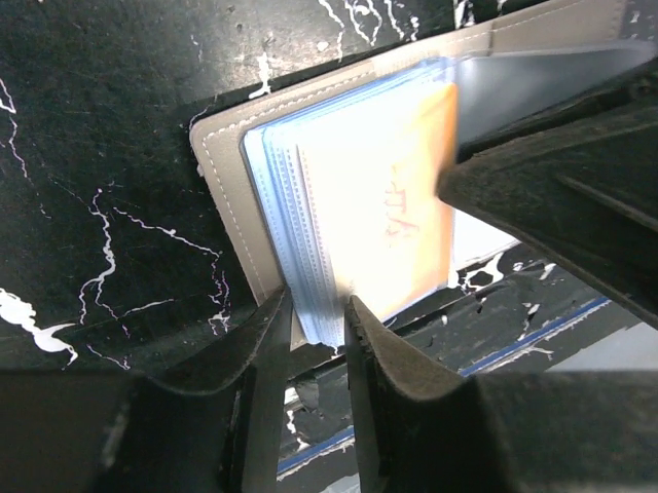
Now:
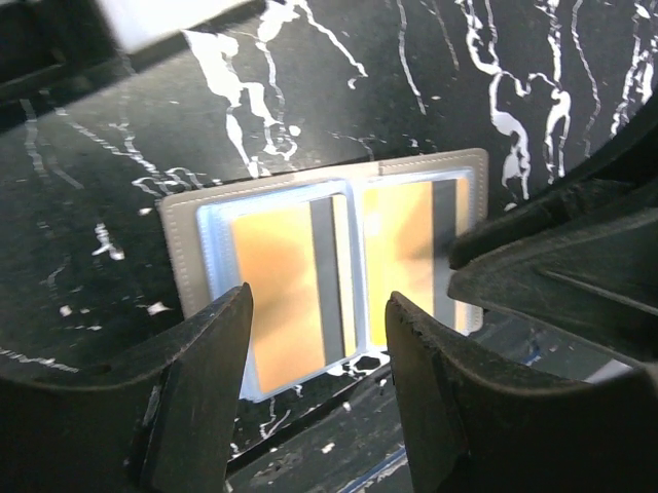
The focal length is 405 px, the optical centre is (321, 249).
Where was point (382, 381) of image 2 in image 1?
[483, 299]
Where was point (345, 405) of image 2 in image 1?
[444, 318]
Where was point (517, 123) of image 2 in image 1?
out of view
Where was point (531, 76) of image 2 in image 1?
out of view
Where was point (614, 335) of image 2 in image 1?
moved
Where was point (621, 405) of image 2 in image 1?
on the gripper
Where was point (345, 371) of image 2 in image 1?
[459, 284]
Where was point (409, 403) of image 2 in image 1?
on the gripper
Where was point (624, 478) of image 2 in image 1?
on the gripper
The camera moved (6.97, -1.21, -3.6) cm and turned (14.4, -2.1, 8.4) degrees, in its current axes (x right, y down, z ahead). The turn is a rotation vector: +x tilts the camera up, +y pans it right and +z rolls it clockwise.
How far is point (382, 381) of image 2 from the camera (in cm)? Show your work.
Match in image 1: (483, 299)
Lens distortion: small
Without the rotation = (483, 299) rotated by (-14.4, 2.1, -8.4) degrees = (524, 381)
Shift in x = 524 - 382 = 142 px
Pixels from centre = 524 - 321 = 203 px
Depth = (focal length * move right - pixels from centre * move ahead) / shift = (405 * 6.97 - 203 * (-3.6)) / 142 = (2822.85 - (-730.8)) / 142 = 3553.65 / 142 = 25.0 cm
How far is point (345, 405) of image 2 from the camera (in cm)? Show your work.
Match in image 1: (444, 318)
Lens distortion: small
Without the rotation = (444, 318) rotated by (-14.4, 2.1, -8.4) degrees = (488, 409)
Shift in x = 488 - 345 = 143 px
Pixels from centre = 488 - 321 = 167 px
Depth = (focal length * move right - pixels from centre * move ahead) / shift = (405 * 6.97 - 167 * (-3.6)) / 143 = (2822.85 - (-601.2)) / 143 = 3424.05 / 143 = 23.9 cm
